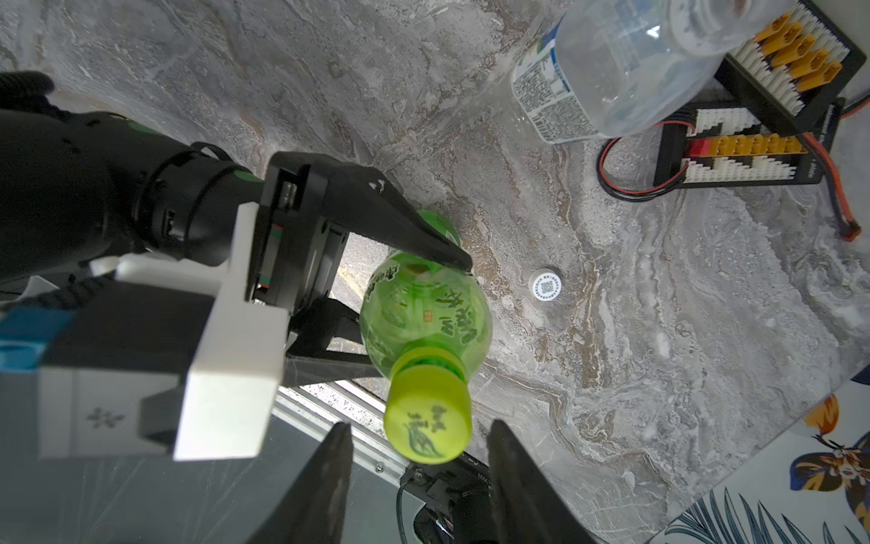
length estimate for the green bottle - 7.5 cm.
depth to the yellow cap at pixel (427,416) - 9.6 cm.
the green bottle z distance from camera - 12.7 cm.
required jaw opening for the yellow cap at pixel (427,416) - 2.7 cm.
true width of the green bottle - 5.1 cm.
